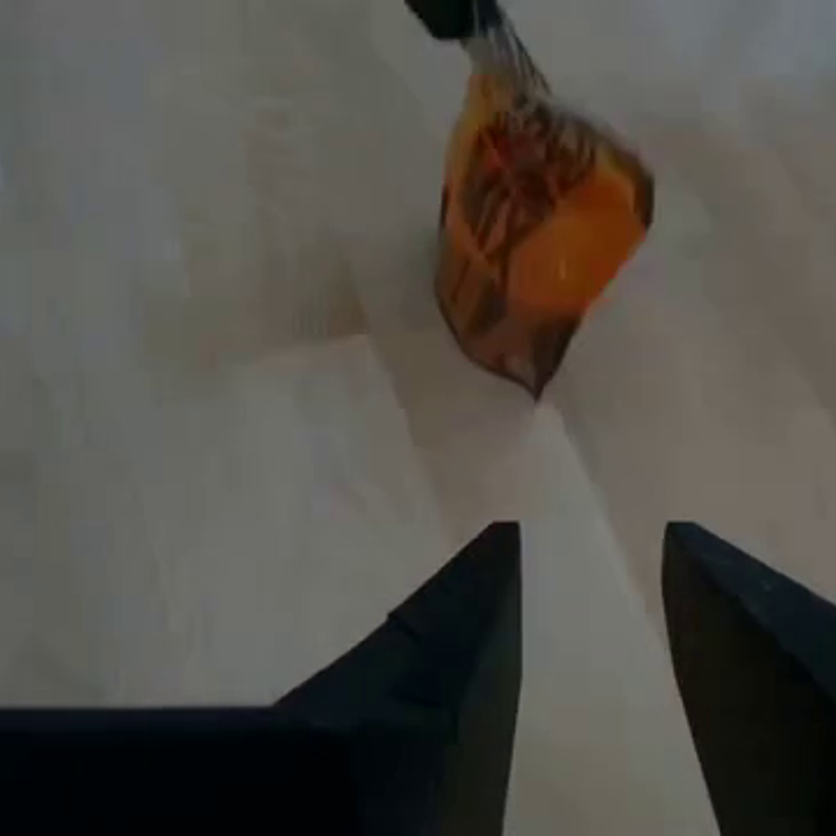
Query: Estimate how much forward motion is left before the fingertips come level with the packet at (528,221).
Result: About 7.9 cm.
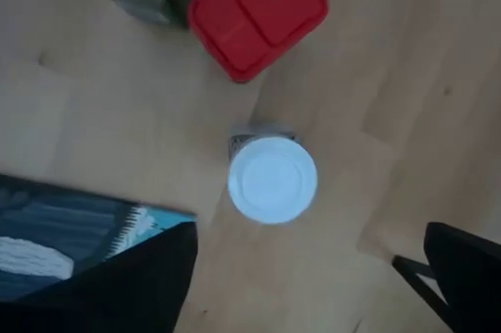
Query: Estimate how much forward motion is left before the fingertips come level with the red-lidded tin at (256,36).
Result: About 8.3 cm.
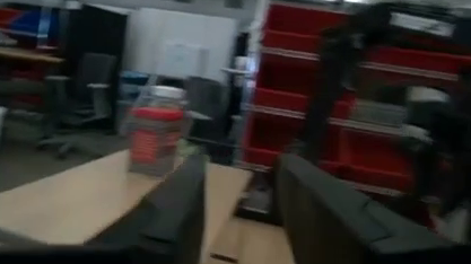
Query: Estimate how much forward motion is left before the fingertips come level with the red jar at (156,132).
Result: About 31.1 cm.
